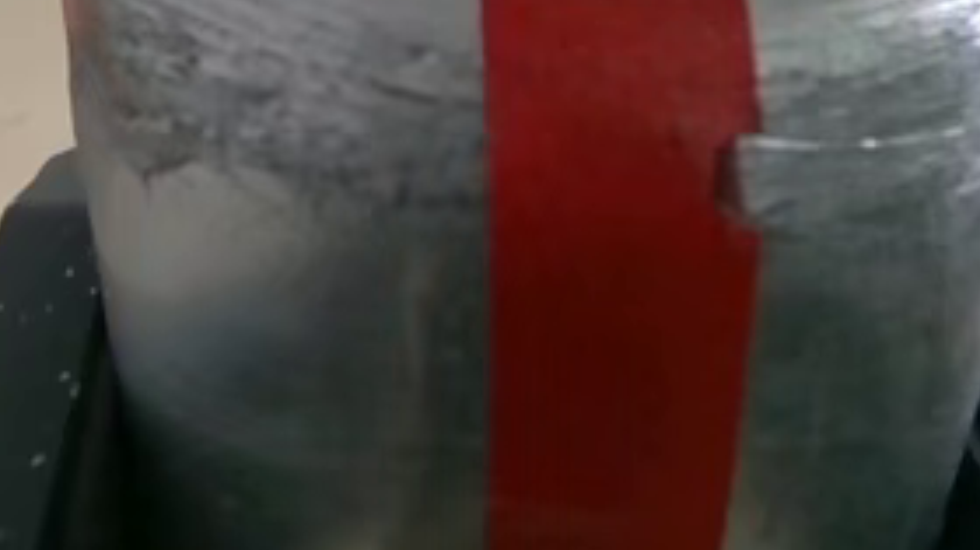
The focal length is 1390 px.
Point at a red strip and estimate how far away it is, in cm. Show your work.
Pixel: (624, 85)
Edge pixels: (491, 425), (740, 427)
Size in pixels = sqrt((740 - 491)**2 + (427 - 425)**2) = 249 px
Physical size ~ 1.0 cm
Distance from the camera = focal length * physical size / size in pixels = 1390 * 1.0 / 249 = 5.6 cm
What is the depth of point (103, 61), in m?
0.061
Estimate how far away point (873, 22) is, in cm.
5.6
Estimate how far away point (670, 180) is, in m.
0.054
